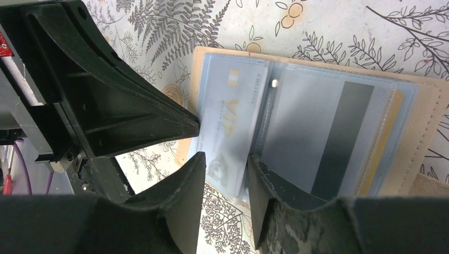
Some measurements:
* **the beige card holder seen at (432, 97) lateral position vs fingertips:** Right by 9.3 cm.
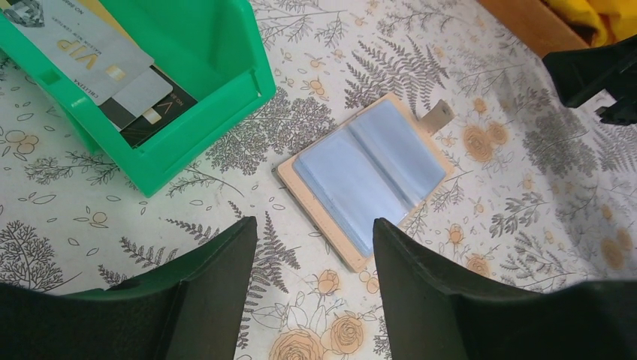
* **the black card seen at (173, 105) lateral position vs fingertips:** Left by 10.4 cm.
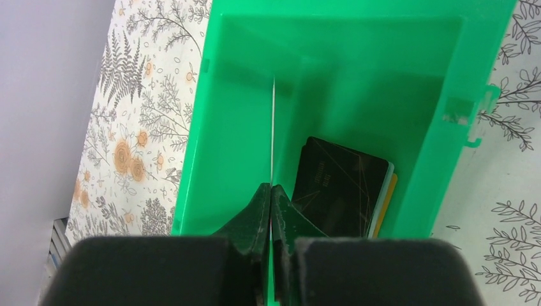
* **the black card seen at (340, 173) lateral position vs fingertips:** Right by 4.2 cm.
